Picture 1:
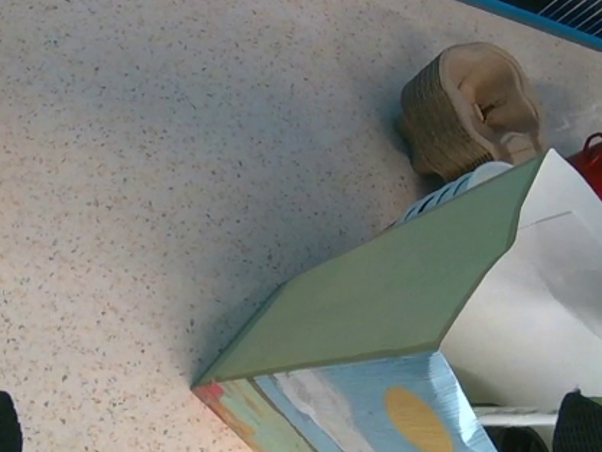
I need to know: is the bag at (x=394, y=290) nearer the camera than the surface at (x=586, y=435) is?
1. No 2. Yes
1. No
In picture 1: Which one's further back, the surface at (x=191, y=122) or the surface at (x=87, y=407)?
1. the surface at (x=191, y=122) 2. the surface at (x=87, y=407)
1. the surface at (x=191, y=122)
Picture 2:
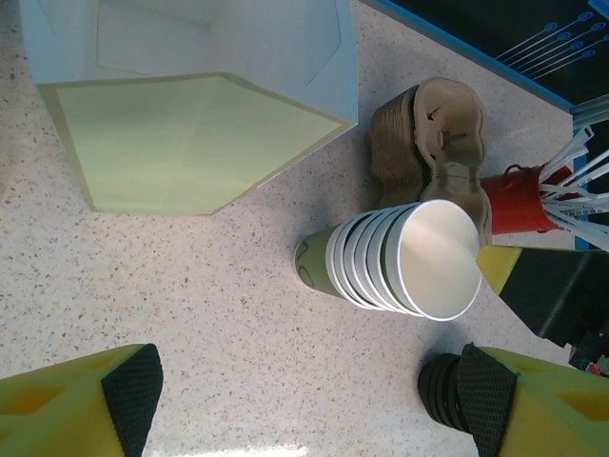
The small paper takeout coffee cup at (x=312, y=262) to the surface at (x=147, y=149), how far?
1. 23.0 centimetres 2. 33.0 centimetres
1. 23.0 centimetres
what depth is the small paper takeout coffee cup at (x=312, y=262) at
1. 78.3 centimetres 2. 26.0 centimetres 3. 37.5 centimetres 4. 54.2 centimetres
3. 37.5 centimetres
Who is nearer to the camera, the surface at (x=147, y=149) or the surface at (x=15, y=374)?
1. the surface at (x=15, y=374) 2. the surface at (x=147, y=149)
2. the surface at (x=147, y=149)
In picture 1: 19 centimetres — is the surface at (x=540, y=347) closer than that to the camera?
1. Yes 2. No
2. No
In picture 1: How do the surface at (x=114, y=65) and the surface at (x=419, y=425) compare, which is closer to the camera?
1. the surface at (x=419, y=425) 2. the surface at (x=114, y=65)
1. the surface at (x=419, y=425)
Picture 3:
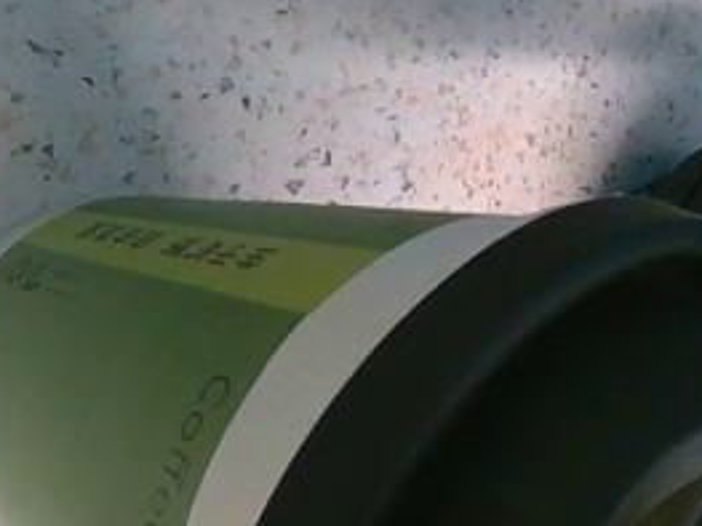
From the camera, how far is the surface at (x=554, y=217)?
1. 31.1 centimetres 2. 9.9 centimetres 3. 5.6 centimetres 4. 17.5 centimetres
2. 9.9 centimetres
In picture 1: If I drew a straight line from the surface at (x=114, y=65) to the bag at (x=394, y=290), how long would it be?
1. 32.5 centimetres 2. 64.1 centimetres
1. 32.5 centimetres
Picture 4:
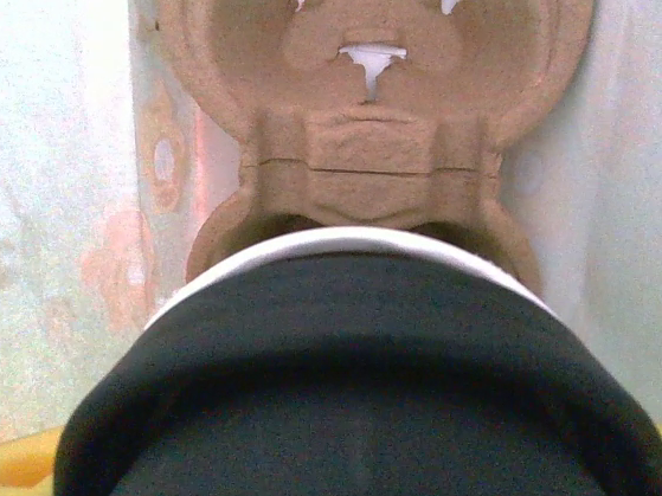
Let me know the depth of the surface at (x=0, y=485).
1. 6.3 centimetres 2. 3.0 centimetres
1. 6.3 centimetres
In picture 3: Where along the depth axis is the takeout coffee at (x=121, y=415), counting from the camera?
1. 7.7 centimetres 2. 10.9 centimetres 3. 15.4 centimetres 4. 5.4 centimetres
2. 10.9 centimetres
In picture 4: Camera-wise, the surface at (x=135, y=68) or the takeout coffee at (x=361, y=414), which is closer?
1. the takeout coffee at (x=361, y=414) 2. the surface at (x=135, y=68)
1. the takeout coffee at (x=361, y=414)
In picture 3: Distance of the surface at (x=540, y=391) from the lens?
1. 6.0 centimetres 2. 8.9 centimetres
2. 8.9 centimetres
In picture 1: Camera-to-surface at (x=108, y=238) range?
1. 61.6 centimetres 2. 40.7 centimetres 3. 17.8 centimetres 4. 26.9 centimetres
2. 40.7 centimetres
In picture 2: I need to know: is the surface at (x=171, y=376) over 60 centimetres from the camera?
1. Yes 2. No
2. No
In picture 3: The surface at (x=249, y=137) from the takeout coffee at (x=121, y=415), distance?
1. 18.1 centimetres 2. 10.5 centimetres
2. 10.5 centimetres
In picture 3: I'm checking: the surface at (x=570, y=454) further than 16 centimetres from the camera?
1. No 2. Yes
1. No
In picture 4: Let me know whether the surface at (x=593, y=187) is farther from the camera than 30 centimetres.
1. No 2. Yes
1. No
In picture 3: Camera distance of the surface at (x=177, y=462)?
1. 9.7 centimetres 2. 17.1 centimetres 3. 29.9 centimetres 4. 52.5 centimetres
1. 9.7 centimetres
